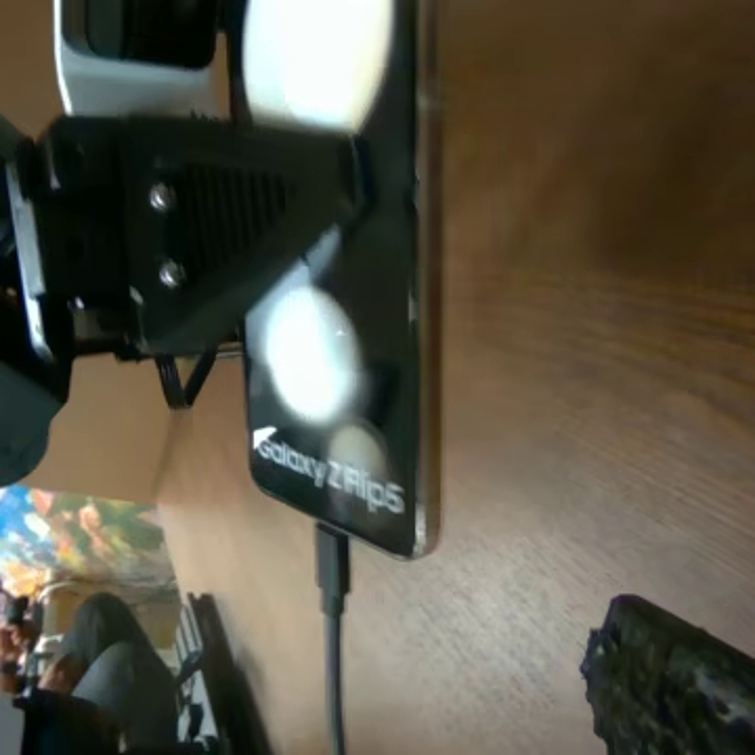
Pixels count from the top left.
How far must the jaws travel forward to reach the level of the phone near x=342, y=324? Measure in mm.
Around 83 mm to go.
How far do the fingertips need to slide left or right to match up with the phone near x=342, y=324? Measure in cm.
1.5 cm to the right or so.
